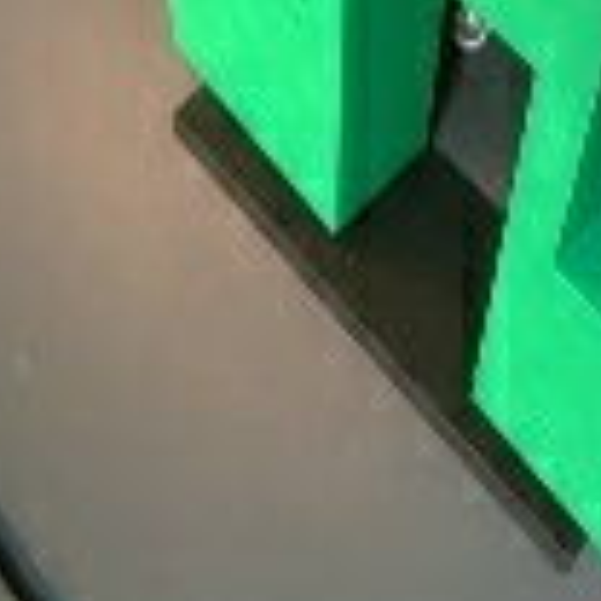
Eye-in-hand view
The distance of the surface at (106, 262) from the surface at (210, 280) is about 0.040 meters.
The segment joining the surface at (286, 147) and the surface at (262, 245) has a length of 0.056 meters.
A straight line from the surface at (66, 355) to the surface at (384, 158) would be 0.142 meters long.
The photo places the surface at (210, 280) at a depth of 0.270 meters.
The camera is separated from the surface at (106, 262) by 0.291 meters.
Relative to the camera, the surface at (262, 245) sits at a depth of 0.258 meters.
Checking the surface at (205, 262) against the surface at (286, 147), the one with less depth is the surface at (286, 147).
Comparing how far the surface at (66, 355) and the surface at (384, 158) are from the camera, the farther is the surface at (66, 355).
